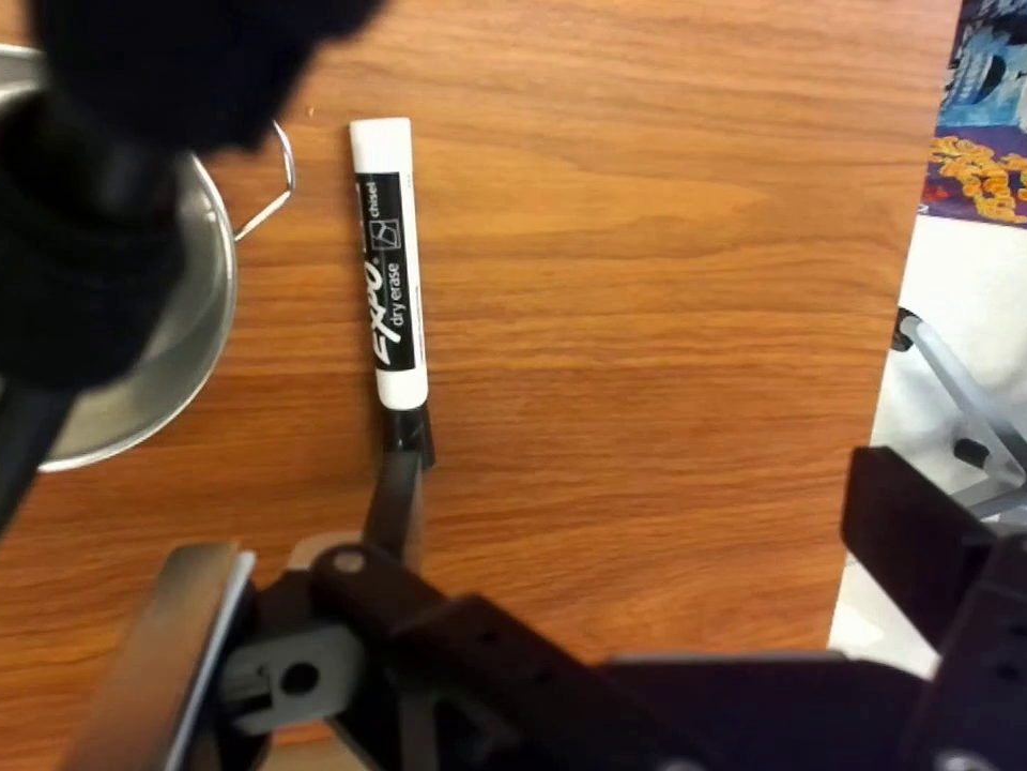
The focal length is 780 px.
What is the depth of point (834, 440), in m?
0.332
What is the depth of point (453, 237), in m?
0.262
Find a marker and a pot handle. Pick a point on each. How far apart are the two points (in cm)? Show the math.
Marker: at (384, 162), depth ≈ 23.3 cm
Pot handle: at (289, 159), depth ≈ 24.0 cm
Difference in the image plane ≈ 3.0 cm
Depth difference = 24.0 − 23.3 = 0.7 cm
Straight-line distance = √(difference in the image plane² + depth difference²) = √(3.0² + 0.7²) = 3.1 cm
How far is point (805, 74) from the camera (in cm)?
27.9
